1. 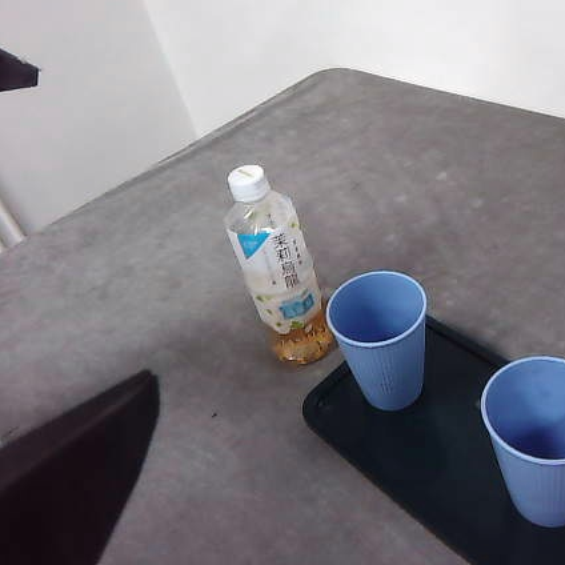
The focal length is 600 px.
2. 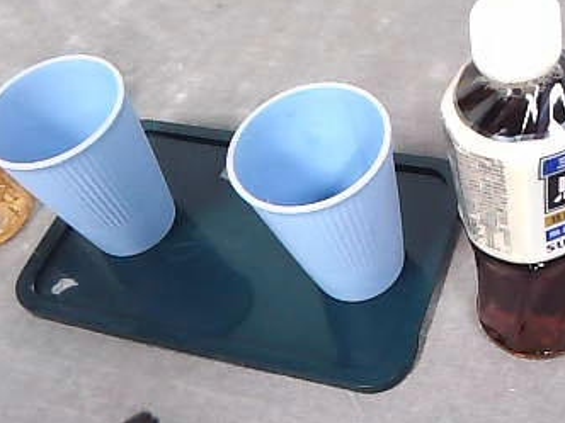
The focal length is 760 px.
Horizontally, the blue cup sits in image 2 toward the left.
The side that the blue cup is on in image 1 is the right.
